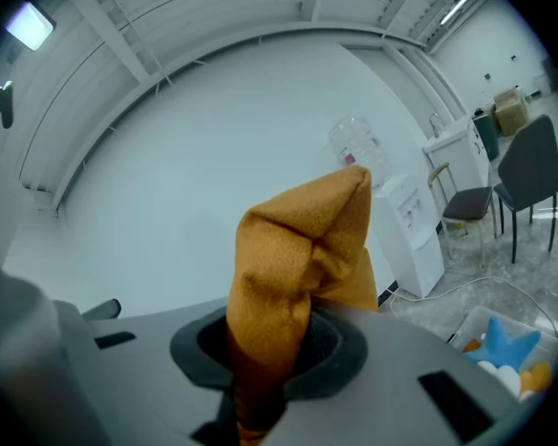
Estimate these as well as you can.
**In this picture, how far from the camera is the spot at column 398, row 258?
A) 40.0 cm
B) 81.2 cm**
B

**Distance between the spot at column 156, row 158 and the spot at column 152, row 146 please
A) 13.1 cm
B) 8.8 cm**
A

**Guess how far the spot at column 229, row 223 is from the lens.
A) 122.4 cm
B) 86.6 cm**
B

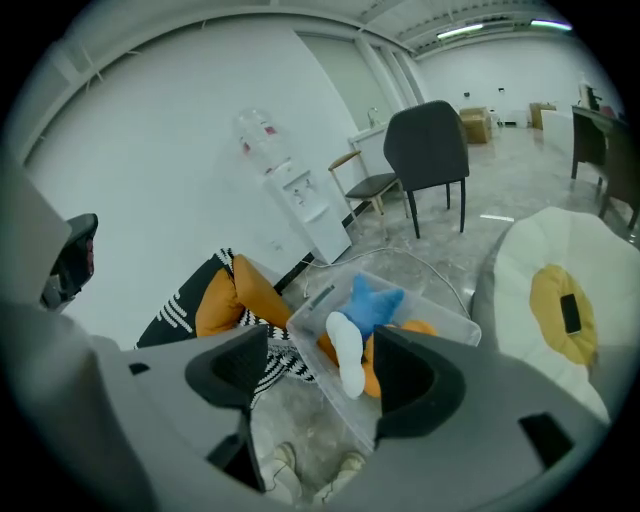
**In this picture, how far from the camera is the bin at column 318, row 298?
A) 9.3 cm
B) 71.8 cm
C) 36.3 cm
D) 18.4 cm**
B

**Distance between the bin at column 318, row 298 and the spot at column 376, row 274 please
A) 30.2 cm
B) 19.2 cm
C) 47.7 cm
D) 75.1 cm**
C

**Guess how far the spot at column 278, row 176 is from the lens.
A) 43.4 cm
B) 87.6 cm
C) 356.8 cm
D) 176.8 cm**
B

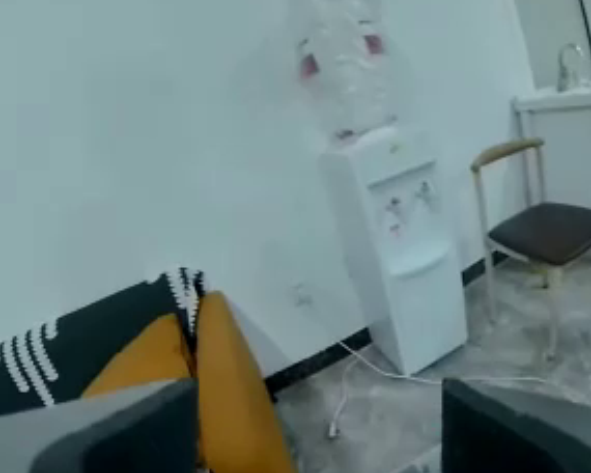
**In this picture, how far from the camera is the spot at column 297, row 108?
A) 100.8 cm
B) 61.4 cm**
A

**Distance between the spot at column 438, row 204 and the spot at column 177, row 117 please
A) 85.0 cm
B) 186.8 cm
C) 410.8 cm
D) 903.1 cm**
A

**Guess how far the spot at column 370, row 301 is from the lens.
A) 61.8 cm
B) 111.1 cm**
B

